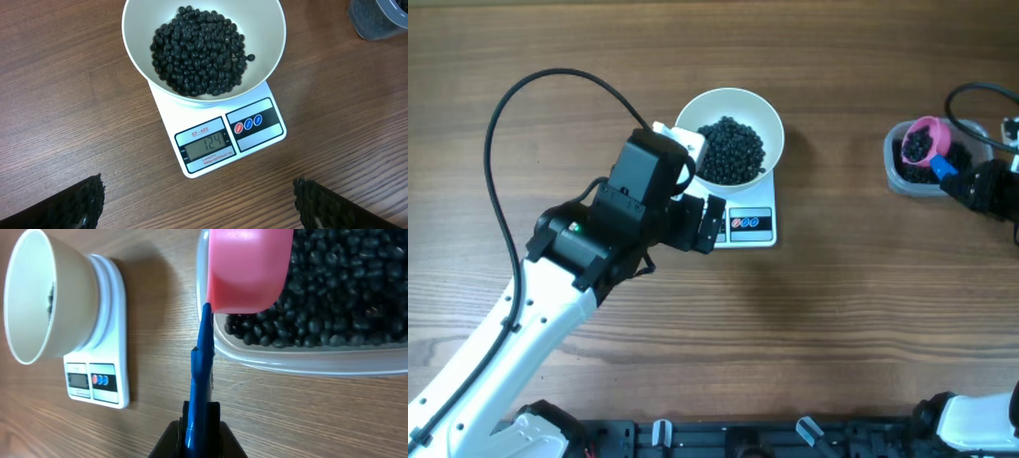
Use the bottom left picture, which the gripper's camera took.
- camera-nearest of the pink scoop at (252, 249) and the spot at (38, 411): the pink scoop at (252, 249)
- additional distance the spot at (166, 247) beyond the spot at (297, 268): 5 inches
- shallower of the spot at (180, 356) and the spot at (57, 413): the spot at (180, 356)
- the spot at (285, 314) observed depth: 7 inches
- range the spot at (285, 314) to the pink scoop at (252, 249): 3 inches
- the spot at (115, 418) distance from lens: 14 inches
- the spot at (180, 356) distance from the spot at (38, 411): 17 inches
